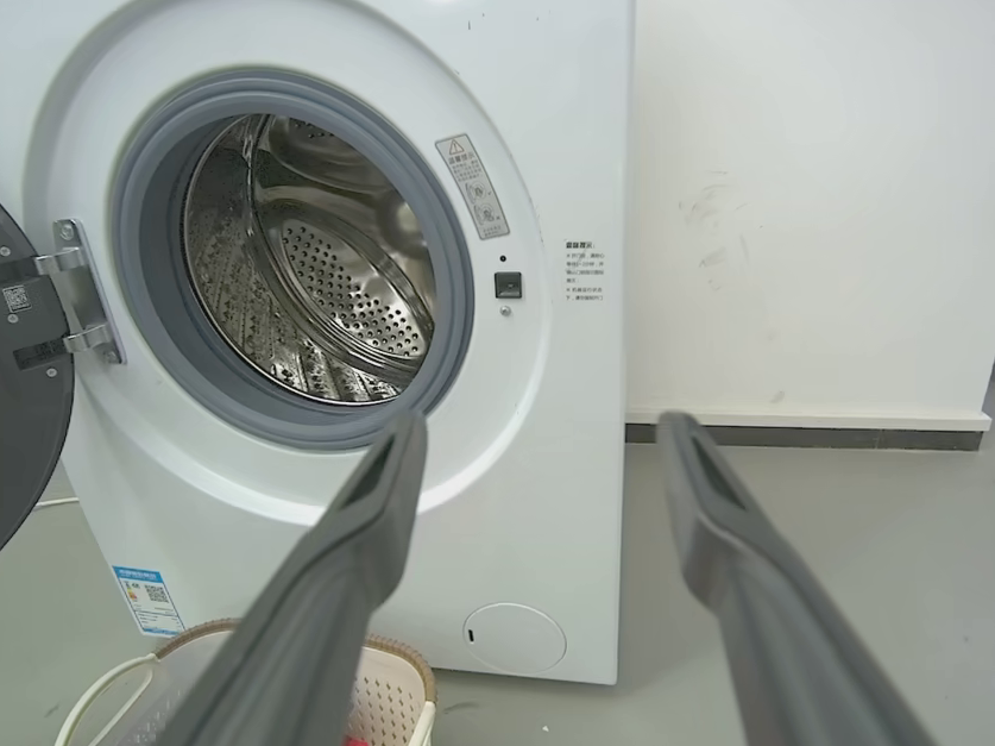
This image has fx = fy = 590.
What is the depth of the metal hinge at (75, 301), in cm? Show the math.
Real span: about 11.3 cm
Opposite edges: (53, 231), (91, 350)
Span in the image = sqrt((91 - 53)^2 + (350 - 231)^2) = 125 px
Depth = focal length * real span / span in the image = 590 * 11.3 / 125 = 53.3 cm
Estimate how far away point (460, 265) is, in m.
0.49
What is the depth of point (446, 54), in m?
0.40
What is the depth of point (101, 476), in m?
0.63
